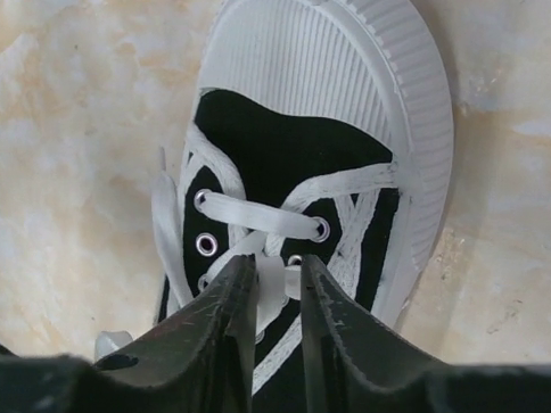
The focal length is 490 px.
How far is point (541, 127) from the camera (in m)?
0.160
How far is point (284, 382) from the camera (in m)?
0.170
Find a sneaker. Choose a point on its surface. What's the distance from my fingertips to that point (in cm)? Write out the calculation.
Where the fingertips would meet: pixel (274, 264), depth ≈ 14.9 cm
Sneaker: pixel (317, 162), depth ≈ 15.8 cm
Ahead = object depth − fingertip depth = 15.8 − 14.9 = 0.9 cm
Right of the fingertips ≈ 1.3 cm
Down from the fingertips ≈ -3.2 cm
Total distance = √(ahead² + right² + down²) = √(0.9² + 1.3² + (-3.2)²) = 3.6 cm
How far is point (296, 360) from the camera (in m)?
0.168
